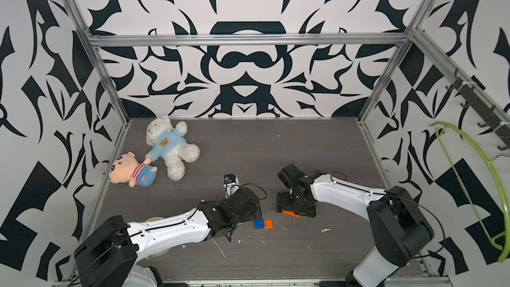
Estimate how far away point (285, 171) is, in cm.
76.5
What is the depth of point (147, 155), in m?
1.04
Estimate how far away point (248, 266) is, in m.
0.82
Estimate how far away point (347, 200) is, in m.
0.56
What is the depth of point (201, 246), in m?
0.85
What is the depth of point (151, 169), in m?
0.97
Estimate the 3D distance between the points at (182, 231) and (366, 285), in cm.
48.7
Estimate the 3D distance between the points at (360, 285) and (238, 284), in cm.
34.8
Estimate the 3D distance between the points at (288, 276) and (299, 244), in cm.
11.2
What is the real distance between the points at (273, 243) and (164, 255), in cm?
36.6
